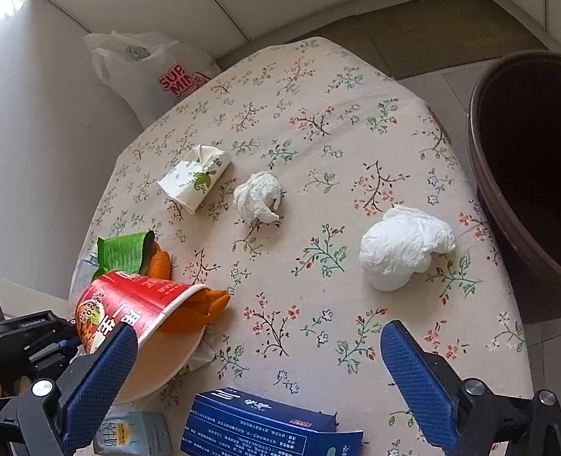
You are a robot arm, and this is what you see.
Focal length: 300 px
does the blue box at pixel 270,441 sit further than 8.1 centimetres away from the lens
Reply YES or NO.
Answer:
YES
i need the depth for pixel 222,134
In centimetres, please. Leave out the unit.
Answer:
39.5
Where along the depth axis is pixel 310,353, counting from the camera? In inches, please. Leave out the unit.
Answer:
8.8
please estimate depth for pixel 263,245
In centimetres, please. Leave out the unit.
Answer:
28.8
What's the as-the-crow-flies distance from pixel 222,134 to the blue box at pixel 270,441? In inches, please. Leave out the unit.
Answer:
14.3
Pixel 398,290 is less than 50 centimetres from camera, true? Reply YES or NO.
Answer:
YES
